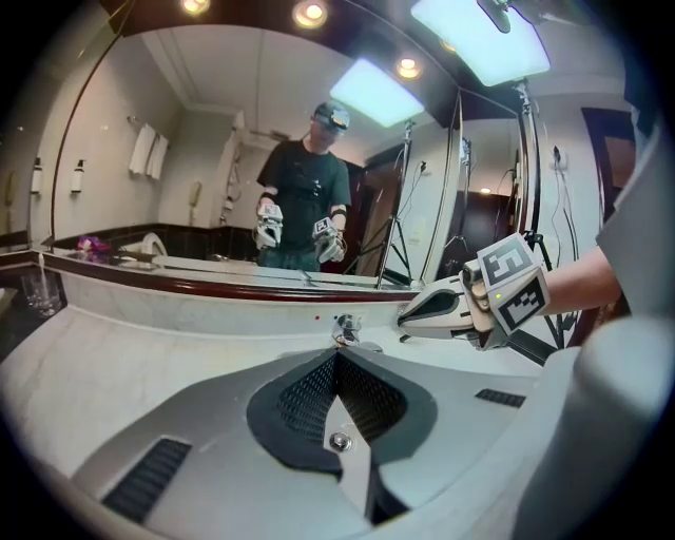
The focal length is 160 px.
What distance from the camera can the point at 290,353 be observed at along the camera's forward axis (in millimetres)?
316

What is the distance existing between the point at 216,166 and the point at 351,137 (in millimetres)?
1420

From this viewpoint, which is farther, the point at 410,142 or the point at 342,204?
the point at 410,142

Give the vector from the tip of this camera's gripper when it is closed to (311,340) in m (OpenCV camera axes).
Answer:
(-0.066, 0.130, 0.267)

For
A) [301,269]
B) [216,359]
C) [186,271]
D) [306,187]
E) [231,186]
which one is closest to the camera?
[216,359]

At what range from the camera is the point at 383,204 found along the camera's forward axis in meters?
1.564

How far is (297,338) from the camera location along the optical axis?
373 mm

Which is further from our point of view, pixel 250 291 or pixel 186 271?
pixel 186 271

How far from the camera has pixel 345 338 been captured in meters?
0.293

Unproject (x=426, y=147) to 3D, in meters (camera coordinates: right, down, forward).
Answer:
(0.675, -0.886, 0.905)

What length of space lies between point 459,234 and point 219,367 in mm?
1112

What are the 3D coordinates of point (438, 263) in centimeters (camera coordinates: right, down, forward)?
(60.6, -2.6, 83.5)

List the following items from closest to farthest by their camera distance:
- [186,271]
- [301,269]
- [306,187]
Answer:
1. [186,271]
2. [306,187]
3. [301,269]

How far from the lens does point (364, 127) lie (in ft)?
4.391

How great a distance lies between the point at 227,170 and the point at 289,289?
6.150 feet

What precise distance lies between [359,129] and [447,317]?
196.3cm

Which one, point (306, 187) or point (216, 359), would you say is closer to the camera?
point (216, 359)

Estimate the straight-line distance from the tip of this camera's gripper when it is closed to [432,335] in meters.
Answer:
0.136

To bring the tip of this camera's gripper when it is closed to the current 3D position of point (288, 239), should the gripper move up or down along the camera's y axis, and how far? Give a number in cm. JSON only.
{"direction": "up", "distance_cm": 21.1}

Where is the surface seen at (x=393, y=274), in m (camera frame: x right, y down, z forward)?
(0.428, 0.052, 1.107)

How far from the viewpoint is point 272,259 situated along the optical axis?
34.58 inches

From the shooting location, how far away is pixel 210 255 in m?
1.463

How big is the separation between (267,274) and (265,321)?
1.505 feet

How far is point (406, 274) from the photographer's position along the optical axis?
1.013 metres

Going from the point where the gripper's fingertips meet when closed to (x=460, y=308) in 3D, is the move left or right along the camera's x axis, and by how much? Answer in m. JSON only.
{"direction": "right", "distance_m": 0.147}

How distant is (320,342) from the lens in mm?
378

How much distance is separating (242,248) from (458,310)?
2215mm
